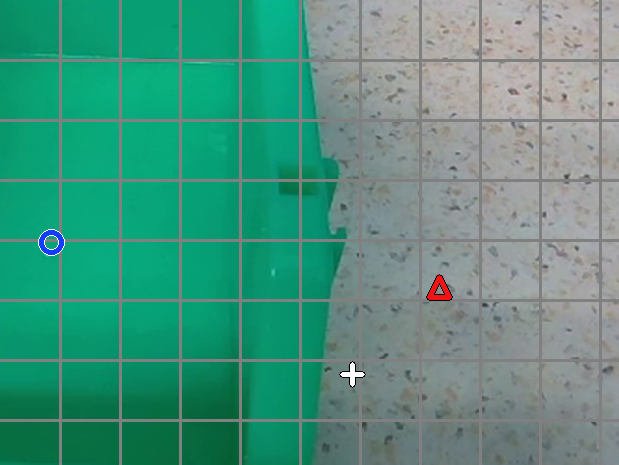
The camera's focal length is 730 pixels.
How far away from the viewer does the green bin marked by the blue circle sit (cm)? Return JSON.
{"value_cm": 19.4}
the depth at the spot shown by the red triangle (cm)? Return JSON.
{"value_cm": 20.1}
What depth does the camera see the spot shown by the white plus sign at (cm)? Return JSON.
{"value_cm": 18.3}
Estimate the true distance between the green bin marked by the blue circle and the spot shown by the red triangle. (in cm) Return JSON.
{"value_cm": 10.6}
